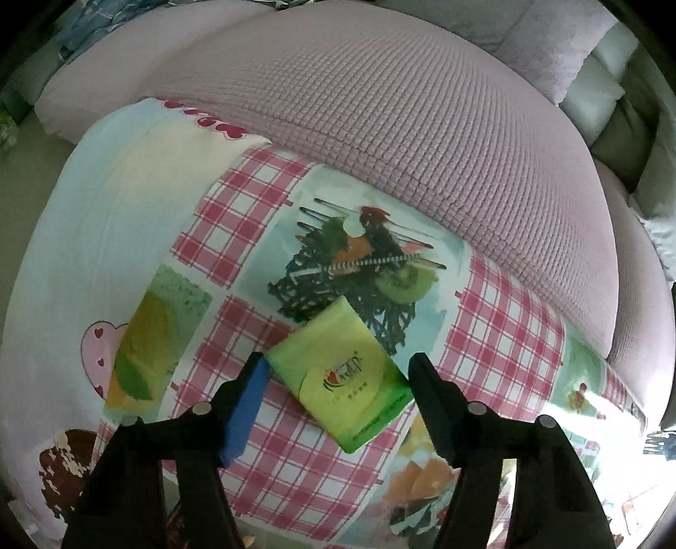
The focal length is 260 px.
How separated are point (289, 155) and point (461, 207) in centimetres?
13.6

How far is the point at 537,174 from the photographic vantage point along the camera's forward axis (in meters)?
0.214

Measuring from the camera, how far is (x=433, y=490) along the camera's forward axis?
0.389ft

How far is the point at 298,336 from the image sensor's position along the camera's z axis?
113 millimetres

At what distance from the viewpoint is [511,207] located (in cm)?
19.4

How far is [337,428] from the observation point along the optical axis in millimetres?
105

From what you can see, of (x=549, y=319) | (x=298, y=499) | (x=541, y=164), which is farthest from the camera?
(x=541, y=164)

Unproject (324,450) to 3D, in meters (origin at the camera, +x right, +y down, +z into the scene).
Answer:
(-0.007, 0.095, 0.119)

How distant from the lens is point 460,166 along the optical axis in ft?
0.646

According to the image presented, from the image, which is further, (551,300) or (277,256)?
(551,300)

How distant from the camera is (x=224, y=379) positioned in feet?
0.399

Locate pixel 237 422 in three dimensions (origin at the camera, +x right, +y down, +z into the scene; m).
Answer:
(-0.034, 0.049, 0.073)

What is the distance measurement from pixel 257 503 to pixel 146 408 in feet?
0.287

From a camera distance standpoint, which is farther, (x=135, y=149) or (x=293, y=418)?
(x=135, y=149)

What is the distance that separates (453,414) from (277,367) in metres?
0.075

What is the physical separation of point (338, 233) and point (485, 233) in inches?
4.86

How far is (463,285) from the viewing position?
0.156 m

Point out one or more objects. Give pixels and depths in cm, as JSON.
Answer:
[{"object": "patchwork-print tabletop", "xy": [235, 236], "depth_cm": 14.3}, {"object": "green tissue pack", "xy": [344, 374], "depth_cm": 11.0}]
